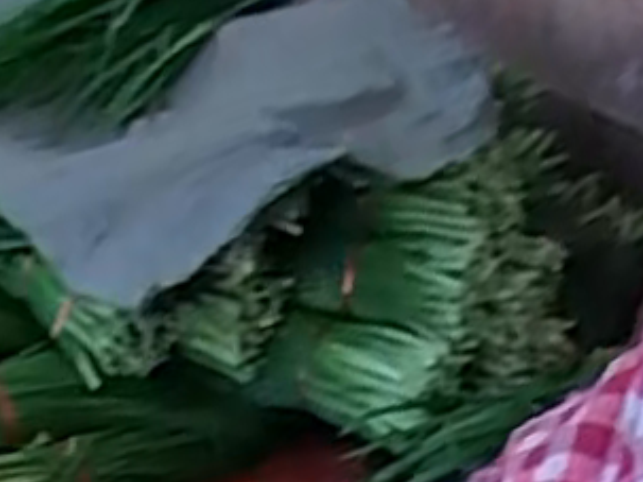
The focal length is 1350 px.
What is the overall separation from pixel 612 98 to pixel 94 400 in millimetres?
869

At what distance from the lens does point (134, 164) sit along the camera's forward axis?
3.858ft

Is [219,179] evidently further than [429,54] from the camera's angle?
No

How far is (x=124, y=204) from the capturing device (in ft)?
3.67

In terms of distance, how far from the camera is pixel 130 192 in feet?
3.71

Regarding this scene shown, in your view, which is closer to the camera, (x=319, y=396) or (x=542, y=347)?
(x=319, y=396)

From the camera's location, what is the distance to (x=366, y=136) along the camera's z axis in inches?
48.71

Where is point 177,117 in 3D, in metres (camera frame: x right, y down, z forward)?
(-0.131, -0.112, 1.230)

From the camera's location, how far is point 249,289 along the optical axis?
46.71 inches

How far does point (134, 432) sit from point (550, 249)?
48.2 cm

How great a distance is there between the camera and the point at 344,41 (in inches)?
52.42

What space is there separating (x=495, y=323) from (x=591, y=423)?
976 mm

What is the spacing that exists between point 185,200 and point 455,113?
0.997 feet

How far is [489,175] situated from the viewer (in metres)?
1.26

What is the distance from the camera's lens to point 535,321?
4.439 feet

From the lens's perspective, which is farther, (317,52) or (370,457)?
(317,52)

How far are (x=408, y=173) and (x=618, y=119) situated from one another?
1.895ft

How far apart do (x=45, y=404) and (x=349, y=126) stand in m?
0.37

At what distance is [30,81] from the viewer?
1237 millimetres

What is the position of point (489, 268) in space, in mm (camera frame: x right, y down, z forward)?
(150, 25, 1247)

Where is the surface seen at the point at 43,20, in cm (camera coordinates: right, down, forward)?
(-26.9, -21.4, 129.4)
